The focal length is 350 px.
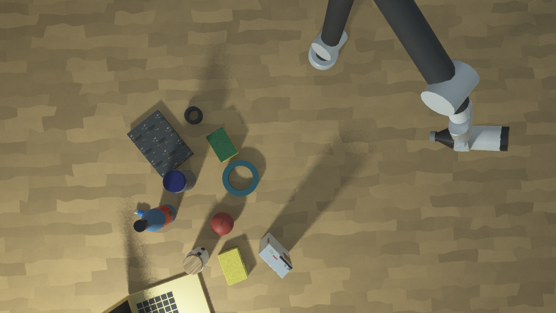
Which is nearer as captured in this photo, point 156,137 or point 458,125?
point 458,125

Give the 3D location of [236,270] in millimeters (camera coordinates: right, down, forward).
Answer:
(-126, 342, 1052)

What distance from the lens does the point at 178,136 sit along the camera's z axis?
1.074 meters

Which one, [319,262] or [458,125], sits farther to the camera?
[319,262]

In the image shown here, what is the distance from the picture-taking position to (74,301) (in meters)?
1.062

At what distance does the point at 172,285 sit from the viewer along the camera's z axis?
1.062 m

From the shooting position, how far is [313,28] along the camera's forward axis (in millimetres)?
1120

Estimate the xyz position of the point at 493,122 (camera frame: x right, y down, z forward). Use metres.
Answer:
(0.694, -0.111, 1.128)

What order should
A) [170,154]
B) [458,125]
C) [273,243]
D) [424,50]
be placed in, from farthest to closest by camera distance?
1. [170,154]
2. [273,243]
3. [458,125]
4. [424,50]

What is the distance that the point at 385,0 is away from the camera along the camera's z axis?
0.599 meters

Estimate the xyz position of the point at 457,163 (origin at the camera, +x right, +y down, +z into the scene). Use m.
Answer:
(0.573, 0.023, 1.119)

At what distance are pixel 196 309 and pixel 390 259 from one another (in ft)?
2.026

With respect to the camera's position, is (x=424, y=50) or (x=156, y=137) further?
(x=156, y=137)

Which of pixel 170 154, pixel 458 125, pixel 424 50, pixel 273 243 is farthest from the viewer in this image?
pixel 170 154

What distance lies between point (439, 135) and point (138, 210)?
0.892 metres

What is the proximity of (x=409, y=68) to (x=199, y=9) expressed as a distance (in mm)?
695

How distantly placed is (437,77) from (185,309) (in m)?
0.933

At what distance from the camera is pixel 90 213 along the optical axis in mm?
1074

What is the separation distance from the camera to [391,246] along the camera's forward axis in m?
1.101

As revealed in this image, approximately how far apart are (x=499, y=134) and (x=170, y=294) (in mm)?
1002

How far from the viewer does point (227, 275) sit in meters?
1.050

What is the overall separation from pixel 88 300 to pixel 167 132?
56.2 centimetres

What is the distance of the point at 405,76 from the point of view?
1124mm
